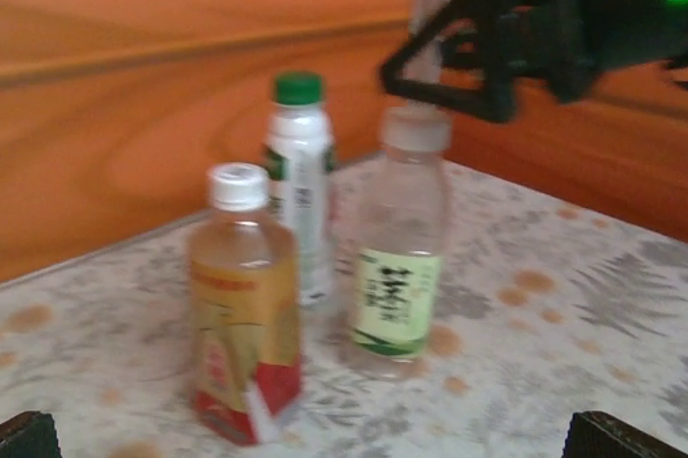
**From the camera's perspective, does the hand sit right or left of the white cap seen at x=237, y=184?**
right

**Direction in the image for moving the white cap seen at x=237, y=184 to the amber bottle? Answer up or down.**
down

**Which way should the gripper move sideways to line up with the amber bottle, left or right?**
left

